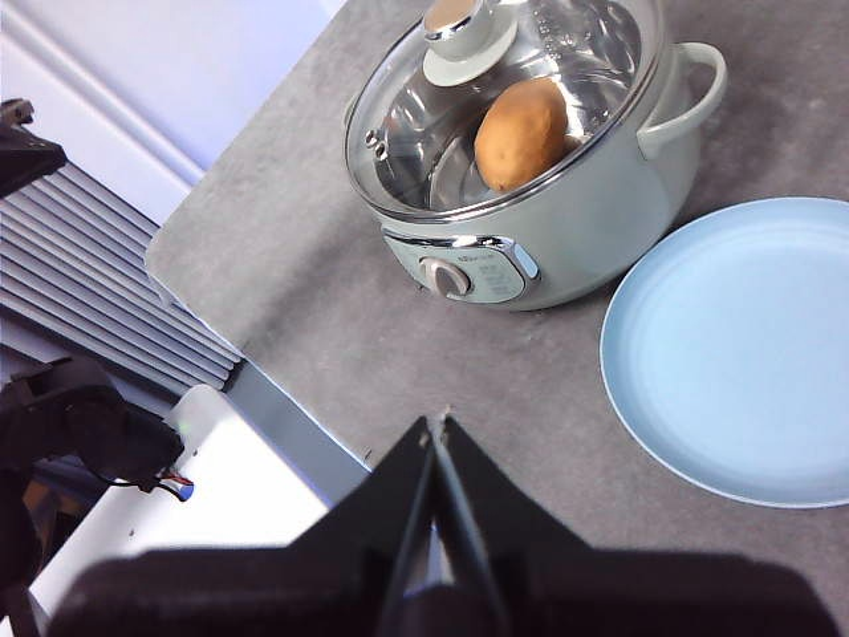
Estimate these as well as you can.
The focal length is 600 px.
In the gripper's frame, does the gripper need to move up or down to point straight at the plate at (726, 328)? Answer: down
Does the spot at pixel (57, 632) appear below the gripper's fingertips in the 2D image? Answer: yes
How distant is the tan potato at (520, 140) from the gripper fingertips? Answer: approx. 0.35 m
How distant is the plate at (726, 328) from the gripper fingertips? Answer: approx. 0.32 m
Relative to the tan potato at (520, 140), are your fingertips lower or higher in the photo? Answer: lower
